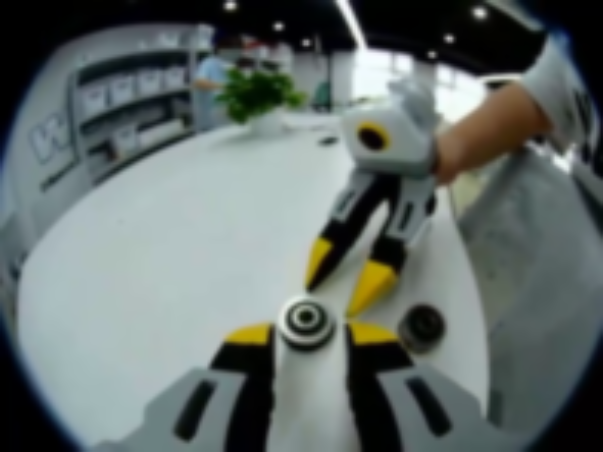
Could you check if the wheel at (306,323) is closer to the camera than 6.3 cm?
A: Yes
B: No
B
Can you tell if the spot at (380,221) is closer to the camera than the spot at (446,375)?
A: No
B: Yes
A
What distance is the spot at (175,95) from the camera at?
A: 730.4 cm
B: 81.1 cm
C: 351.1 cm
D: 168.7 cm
D
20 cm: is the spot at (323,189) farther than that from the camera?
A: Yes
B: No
A
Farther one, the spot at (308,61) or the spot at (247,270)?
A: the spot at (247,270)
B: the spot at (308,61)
B
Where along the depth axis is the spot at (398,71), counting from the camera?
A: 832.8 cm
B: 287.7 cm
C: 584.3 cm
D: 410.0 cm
B
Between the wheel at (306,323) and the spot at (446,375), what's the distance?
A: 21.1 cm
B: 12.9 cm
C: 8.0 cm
B
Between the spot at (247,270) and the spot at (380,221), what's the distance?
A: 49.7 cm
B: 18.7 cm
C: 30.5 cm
B
